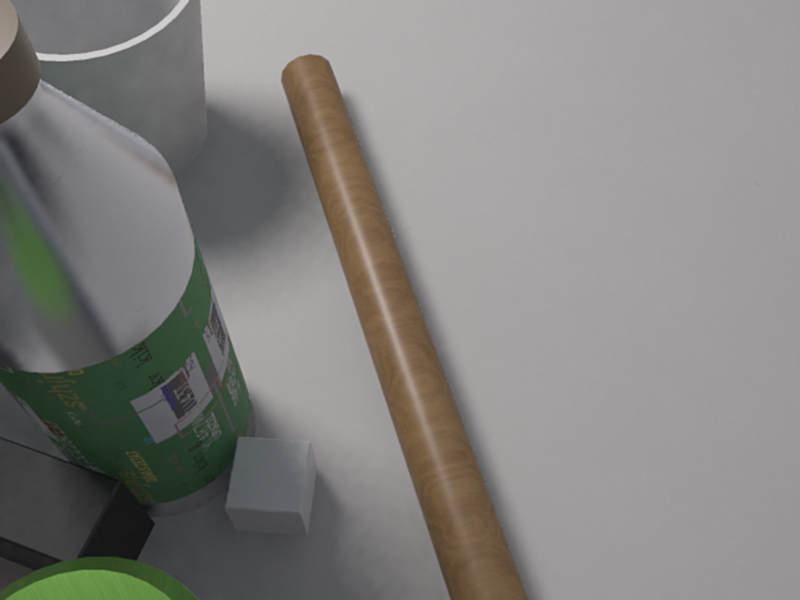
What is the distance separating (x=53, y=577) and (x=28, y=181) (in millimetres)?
87

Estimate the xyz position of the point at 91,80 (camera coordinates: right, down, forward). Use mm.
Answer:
(-115, -82, 336)

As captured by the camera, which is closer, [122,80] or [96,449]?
[96,449]

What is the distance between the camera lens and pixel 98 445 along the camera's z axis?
27.0 cm

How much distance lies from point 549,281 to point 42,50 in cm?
24.0

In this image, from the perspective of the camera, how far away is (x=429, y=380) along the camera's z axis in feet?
1.086

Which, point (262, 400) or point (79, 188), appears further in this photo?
point (262, 400)

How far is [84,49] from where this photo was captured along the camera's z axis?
411 millimetres

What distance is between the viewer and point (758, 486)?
33.6cm

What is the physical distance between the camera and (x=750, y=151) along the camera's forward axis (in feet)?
1.372

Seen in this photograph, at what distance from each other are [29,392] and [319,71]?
0.222 meters

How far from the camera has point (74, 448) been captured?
276mm

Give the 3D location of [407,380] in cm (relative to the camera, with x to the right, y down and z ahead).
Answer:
(0.3, 3.0, 33.1)

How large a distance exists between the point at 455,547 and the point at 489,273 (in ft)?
0.416

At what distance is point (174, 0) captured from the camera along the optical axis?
39.0cm

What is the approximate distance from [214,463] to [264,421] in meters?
0.039

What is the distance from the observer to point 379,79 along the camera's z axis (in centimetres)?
44.2

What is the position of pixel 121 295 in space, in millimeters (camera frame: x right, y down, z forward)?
(-66, -1, 215)

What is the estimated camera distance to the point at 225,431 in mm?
307

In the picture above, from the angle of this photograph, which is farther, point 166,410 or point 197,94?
point 197,94

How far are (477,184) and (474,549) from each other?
6.86 inches

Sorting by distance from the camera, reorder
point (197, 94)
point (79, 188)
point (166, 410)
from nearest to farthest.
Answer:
point (79, 188)
point (166, 410)
point (197, 94)

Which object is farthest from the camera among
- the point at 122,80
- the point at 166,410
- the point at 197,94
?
the point at 197,94
